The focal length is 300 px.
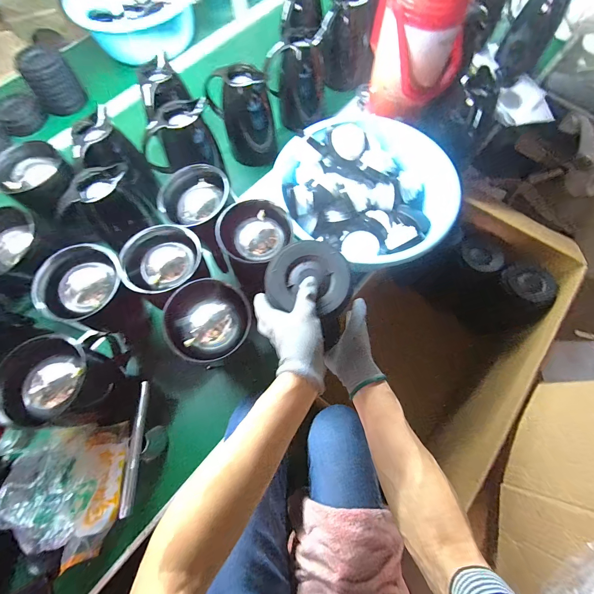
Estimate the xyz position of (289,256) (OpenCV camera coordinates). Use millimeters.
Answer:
(-11, -57, 428)

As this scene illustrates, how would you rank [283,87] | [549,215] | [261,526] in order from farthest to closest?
[549,215], [283,87], [261,526]

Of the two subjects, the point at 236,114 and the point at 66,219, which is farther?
the point at 236,114

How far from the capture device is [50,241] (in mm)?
540

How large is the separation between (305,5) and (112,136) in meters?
0.633

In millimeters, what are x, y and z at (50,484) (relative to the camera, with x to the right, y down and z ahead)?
(-358, 273, 440)

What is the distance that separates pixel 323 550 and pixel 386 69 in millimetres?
915

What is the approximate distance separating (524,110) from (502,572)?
1.142 meters

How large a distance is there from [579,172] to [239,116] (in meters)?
1.222

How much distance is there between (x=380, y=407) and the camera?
1.377 feet

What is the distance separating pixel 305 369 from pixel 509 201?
1797 millimetres

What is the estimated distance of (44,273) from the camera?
19.12 inches

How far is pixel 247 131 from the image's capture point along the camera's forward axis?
73.8cm

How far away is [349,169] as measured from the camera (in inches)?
25.33

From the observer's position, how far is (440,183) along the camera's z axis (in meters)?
0.652

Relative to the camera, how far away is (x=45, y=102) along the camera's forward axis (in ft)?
2.853

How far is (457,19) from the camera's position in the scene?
590mm

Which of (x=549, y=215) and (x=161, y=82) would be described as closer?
(x=161, y=82)

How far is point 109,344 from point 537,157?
1.557 m

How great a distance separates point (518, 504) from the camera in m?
0.553

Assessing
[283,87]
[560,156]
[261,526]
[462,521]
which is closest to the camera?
[462,521]

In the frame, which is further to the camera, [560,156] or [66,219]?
[560,156]

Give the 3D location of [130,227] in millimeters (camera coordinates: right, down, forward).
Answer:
(-341, -141, 619)
